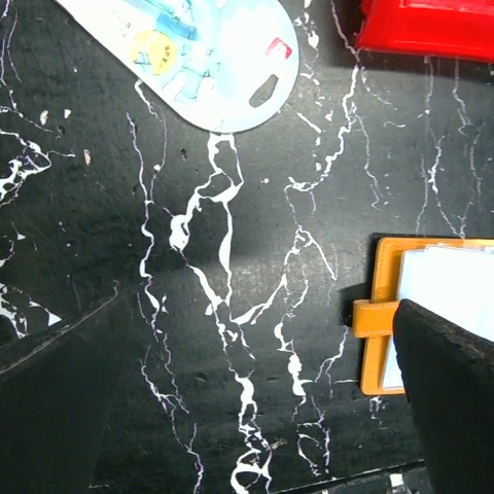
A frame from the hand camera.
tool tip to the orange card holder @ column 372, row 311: 13cm.
